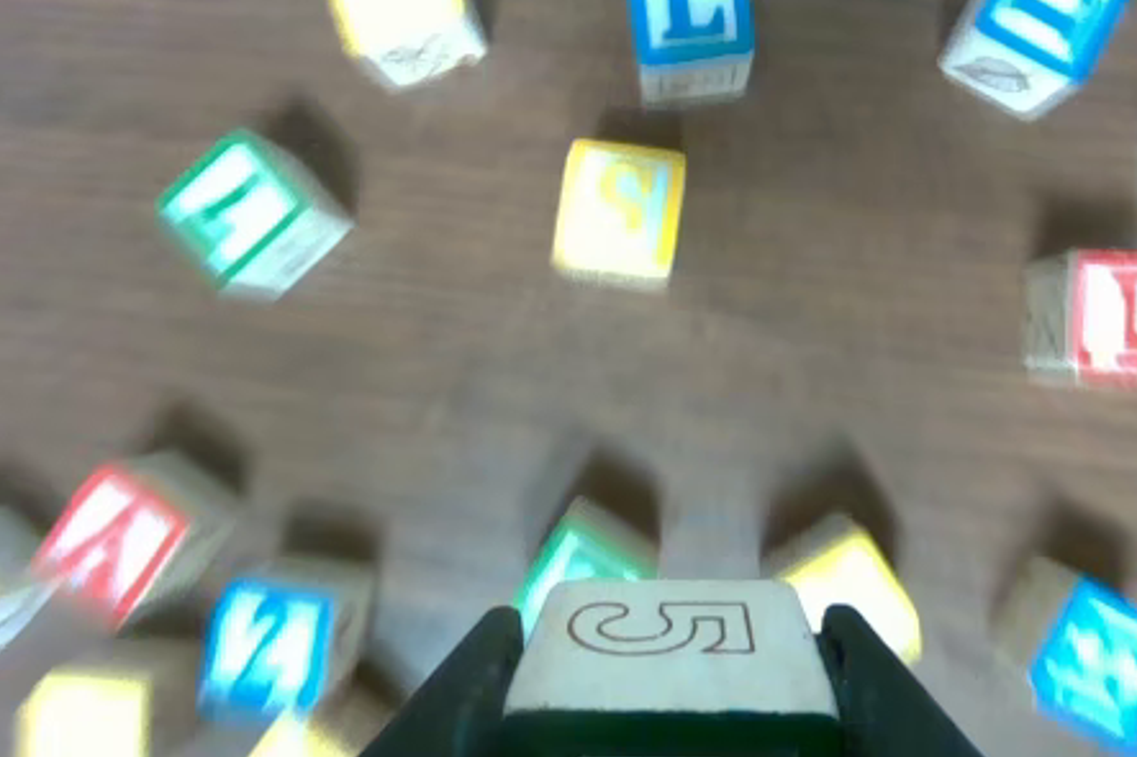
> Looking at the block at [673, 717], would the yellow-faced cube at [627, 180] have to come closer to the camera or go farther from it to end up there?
closer
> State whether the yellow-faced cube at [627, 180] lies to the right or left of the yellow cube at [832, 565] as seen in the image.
left
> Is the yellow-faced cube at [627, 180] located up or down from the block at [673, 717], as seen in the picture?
up
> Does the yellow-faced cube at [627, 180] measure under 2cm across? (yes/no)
no
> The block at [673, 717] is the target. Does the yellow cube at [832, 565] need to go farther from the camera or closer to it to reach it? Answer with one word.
closer
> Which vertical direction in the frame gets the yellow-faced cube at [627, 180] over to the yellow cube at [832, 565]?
down
